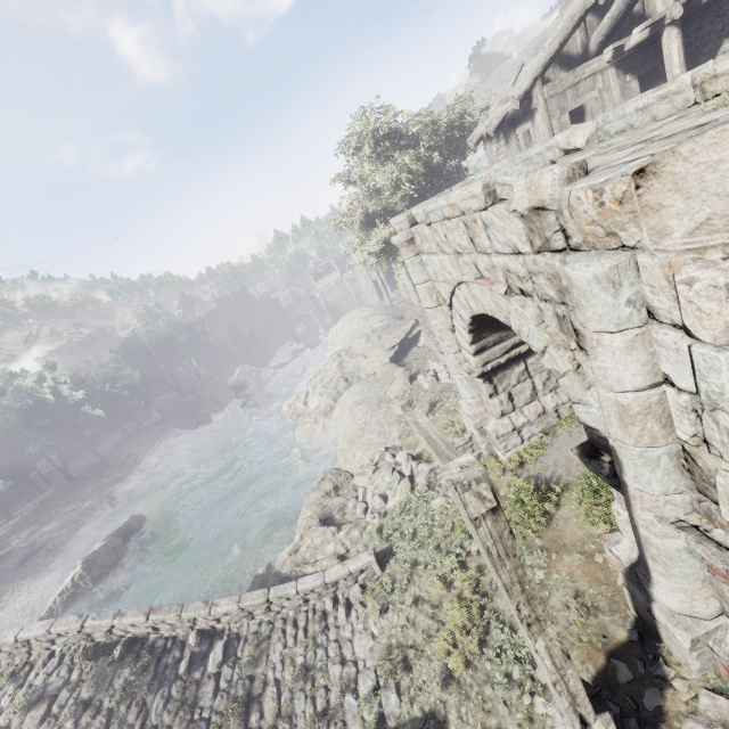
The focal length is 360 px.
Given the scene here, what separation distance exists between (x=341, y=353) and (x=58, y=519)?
25015 mm

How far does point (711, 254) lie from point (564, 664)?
378 centimetres

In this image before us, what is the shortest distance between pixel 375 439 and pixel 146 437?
3837 cm

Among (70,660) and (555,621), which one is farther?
(70,660)

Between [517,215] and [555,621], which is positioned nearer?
[517,215]

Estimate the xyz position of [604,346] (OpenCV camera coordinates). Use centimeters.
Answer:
(216, -16, 328)

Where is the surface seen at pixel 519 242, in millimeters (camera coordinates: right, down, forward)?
(1808, -1424, 4238)

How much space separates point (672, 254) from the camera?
255cm

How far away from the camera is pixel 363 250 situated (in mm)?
20906

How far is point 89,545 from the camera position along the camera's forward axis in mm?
23172

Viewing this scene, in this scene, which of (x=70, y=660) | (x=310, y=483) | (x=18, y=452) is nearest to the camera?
(x=70, y=660)

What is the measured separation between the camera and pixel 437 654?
22.4ft

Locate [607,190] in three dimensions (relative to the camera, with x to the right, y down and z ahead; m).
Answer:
(1.86, -1.33, 2.79)

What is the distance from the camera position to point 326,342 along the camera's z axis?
52.5m

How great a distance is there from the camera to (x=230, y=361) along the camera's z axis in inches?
2795

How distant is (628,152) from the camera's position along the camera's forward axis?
3314mm

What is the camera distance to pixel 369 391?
742 inches

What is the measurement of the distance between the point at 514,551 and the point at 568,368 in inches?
98.7

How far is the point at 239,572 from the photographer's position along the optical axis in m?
14.4

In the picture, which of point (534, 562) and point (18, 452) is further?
point (18, 452)

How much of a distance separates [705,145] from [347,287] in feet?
204

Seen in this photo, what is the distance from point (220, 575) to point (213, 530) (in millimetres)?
4293

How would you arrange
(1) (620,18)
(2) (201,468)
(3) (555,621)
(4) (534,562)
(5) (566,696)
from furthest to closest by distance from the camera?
(2) (201,468) → (1) (620,18) → (4) (534,562) → (3) (555,621) → (5) (566,696)
